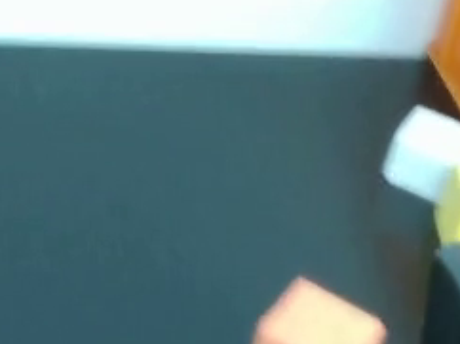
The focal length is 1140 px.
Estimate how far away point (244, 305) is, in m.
0.50
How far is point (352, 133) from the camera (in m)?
0.62
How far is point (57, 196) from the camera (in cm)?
54.8
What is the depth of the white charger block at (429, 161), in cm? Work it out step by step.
Real size ≈ 4.4 cm
Endpoints: (414, 193), (451, 118)
Size in pixels = √((451 − 414)² + (193 − 118)²) = 84 px
Distance = focal length × real size / size in pixels = 1140 × 4.4 / 84 = 59.7 cm
